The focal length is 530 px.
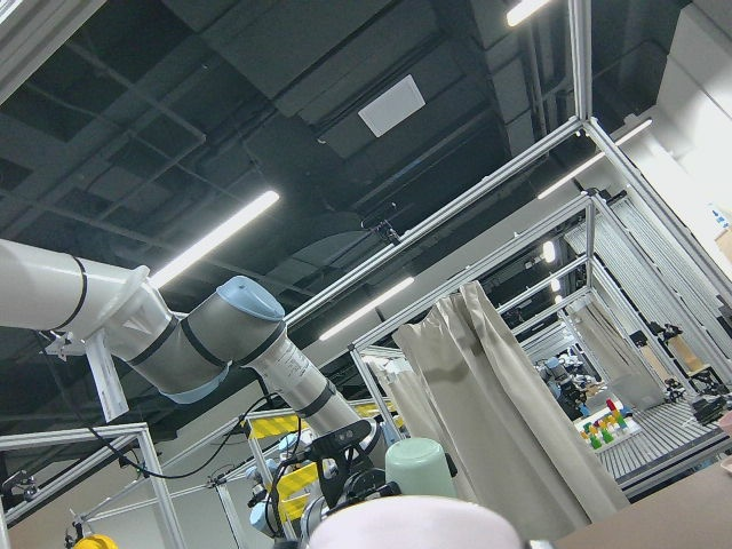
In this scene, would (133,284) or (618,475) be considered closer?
(133,284)

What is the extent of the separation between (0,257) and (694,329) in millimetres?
2019

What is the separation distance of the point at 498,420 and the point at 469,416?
11.9 cm

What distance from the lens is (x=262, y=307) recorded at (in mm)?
928

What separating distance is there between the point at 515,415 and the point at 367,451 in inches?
55.65

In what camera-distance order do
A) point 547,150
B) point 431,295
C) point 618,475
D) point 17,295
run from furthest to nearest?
point 431,295
point 618,475
point 547,150
point 17,295

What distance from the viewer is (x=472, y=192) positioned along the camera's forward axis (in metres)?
1.545

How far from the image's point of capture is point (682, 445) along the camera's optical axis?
1779 millimetres

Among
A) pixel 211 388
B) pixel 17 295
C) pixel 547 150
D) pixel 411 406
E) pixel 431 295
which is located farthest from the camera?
pixel 411 406

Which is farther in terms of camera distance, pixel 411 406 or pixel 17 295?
pixel 411 406

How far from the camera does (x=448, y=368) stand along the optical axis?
83.35 inches

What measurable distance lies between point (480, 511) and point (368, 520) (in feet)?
0.104

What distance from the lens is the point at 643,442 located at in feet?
7.186

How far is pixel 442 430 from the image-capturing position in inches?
91.32

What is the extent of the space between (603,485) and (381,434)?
4.574ft

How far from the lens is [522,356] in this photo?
2.010 m

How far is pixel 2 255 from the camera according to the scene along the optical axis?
0.695 metres

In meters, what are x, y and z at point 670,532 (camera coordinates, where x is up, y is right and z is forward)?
(-0.482, 0.563, 0.977)

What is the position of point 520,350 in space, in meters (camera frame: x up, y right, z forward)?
(-0.298, 0.589, 2.028)

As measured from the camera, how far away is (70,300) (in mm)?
782

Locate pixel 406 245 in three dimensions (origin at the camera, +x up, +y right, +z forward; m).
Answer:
(0.084, 0.121, 1.625)

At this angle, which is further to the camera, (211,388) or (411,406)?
(411,406)

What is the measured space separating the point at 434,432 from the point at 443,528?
2.286 meters
